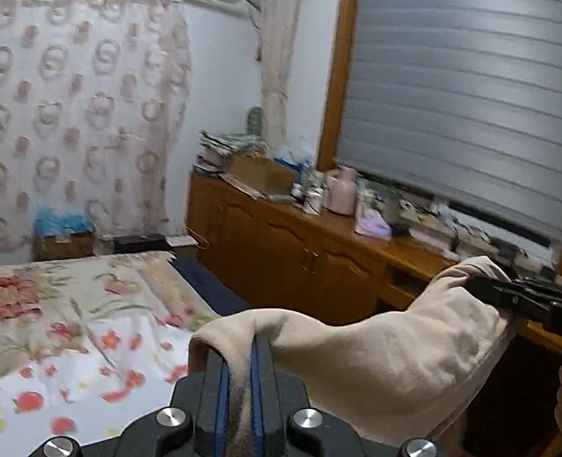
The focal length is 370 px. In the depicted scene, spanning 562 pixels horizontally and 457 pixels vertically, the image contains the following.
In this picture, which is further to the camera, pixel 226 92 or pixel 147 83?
pixel 226 92

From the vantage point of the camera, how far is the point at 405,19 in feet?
5.353

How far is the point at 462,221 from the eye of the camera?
1.595m

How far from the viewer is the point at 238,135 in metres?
2.370

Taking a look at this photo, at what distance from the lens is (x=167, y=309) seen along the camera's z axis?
45.30 inches

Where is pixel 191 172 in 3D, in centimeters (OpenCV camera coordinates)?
(-57.3, -36.8, 231.2)

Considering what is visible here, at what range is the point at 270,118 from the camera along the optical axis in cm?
221.6

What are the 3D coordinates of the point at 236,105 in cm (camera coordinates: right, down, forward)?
(-28.6, -83.4, 238.6)

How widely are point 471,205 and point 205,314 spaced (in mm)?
1267

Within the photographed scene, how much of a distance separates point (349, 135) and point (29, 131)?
1.736m

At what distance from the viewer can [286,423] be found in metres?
0.074

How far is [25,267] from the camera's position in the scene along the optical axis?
1150 millimetres

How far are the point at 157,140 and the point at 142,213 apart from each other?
18.10 inches

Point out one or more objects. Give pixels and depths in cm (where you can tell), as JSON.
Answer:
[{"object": "floral cover", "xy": [13, 317], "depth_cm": 87.5}, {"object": "white strawberry-print sheet", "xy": [60, 406]}, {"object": "wooden cabinet", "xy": [305, 255], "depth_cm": 168.9}, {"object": "small beige garment", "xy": [393, 364]}]

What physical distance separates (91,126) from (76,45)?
1.571ft

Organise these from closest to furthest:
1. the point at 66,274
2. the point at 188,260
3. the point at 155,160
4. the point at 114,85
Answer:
the point at 66,274, the point at 188,260, the point at 114,85, the point at 155,160

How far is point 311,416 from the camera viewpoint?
0.243ft

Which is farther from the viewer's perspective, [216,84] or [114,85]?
[216,84]
